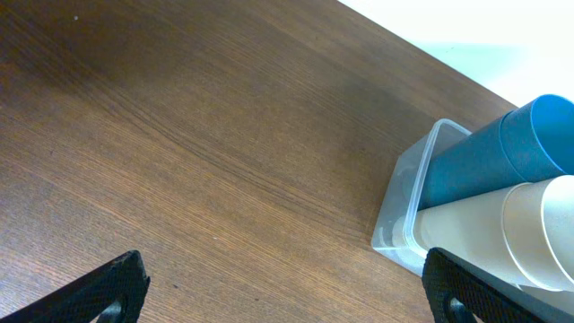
axial distance tip to the blue cup at (525, 134): 17.4 centimeters
the blue cup at (525, 134) lateral side: right
